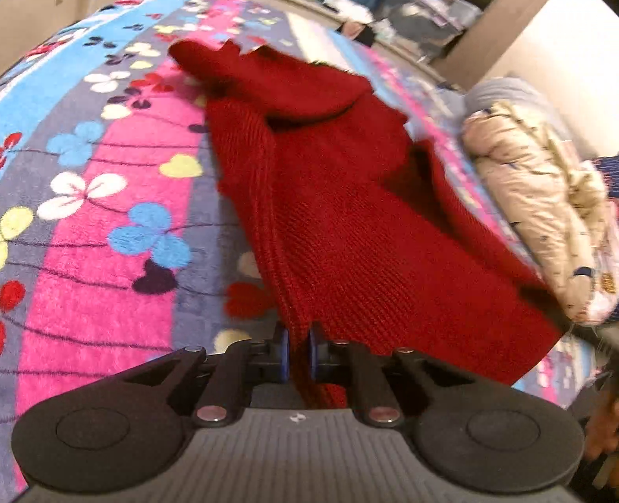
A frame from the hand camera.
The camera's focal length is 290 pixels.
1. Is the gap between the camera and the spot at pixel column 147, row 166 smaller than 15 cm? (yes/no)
No
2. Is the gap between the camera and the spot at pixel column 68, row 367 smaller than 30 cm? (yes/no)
Yes
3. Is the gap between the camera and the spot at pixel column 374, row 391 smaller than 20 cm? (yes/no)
Yes
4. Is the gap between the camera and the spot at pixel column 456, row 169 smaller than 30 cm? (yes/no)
No
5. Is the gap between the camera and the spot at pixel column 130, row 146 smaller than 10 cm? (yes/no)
No
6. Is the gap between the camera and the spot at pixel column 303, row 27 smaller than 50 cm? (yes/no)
No
